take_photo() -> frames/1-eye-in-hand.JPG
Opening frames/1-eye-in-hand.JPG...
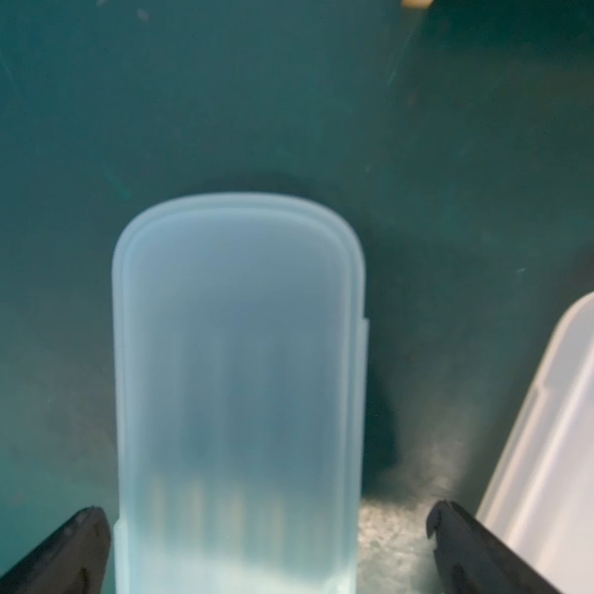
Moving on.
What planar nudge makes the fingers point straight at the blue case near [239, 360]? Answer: Left: 1.1 cm and up: 2.5 cm
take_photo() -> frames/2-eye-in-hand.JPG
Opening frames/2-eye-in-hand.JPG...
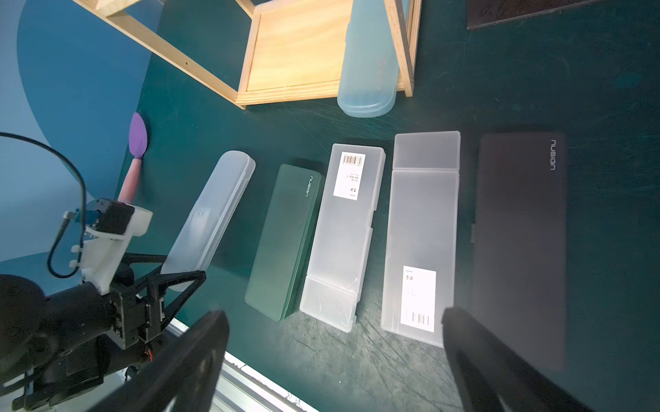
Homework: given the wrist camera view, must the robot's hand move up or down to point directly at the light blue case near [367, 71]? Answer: Up
